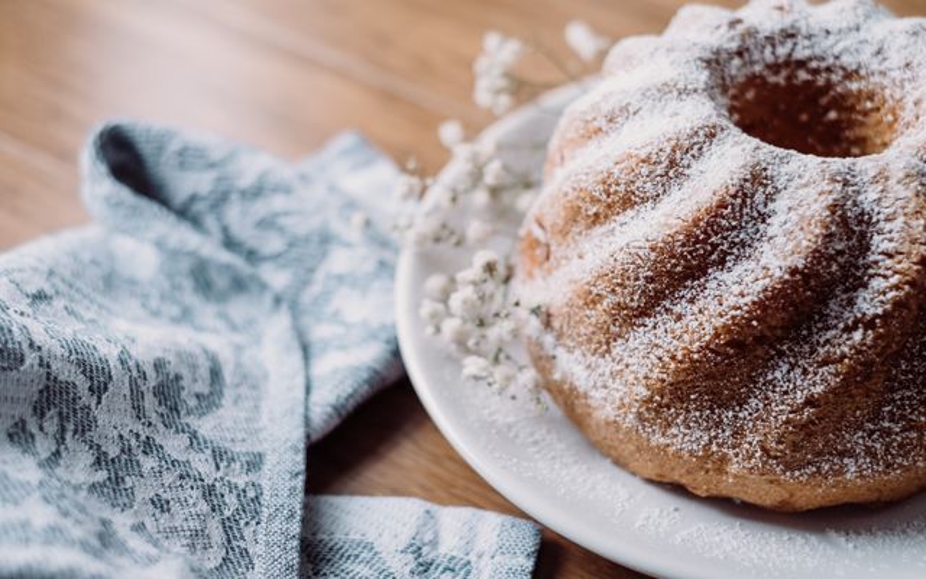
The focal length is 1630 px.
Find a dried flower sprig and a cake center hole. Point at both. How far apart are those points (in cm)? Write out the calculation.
Dried flower sprig: pixel (485, 200), depth ≈ 53.2 cm
Cake center hole: pixel (813, 110), depth ≈ 49.0 cm
Offset in the image plane ≈ 10.1 cm
Depth offset = 53.2 − 49.0 = 4.2 cm
Distance = √(offset in the image plane² + depth offset²) = √(10.1² + 4.2²) = 10.9 cm
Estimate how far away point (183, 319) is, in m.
0.513
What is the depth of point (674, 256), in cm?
45.0
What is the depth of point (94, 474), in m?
0.437
